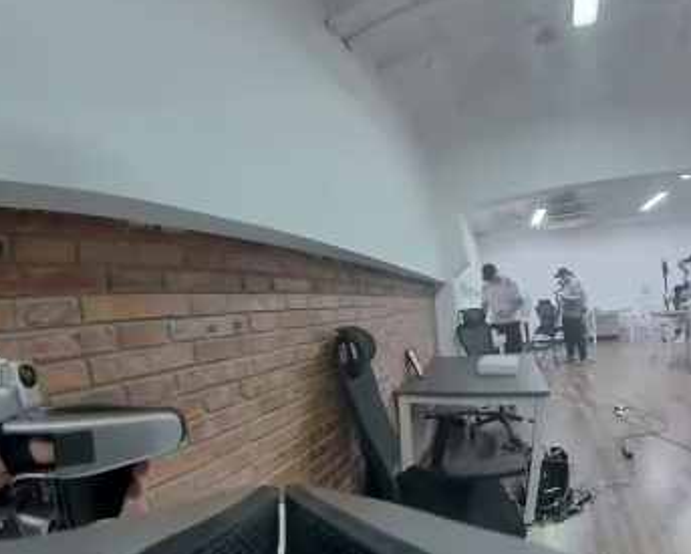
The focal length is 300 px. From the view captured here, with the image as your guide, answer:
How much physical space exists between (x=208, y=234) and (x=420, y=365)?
1.65 meters

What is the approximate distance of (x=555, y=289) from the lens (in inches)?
197.60

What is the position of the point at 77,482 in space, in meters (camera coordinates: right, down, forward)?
(-0.167, 0.127, 0.118)

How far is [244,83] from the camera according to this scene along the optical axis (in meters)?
0.78

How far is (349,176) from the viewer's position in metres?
1.27

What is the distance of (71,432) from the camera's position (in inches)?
4.24

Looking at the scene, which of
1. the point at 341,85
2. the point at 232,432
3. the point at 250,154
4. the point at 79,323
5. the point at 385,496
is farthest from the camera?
the point at 341,85

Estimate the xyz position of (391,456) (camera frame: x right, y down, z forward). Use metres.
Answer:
(0.195, 0.647, 1.016)

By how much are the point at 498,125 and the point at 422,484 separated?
303.6cm

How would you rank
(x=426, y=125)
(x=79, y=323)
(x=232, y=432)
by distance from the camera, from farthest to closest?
(x=426, y=125) → (x=232, y=432) → (x=79, y=323)

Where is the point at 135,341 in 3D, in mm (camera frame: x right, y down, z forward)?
(-411, 116, 502)

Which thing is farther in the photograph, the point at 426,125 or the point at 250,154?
the point at 426,125

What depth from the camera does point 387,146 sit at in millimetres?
1924

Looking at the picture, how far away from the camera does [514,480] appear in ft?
5.54

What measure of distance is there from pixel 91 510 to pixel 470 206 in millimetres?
3229

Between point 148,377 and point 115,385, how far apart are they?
72 millimetres

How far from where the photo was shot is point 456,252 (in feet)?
9.74

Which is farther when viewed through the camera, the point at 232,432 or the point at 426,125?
the point at 426,125

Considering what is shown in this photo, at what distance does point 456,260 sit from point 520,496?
2038 millimetres

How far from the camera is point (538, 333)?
4.96 meters

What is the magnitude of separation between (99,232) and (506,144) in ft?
10.59

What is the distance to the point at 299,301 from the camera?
1021mm
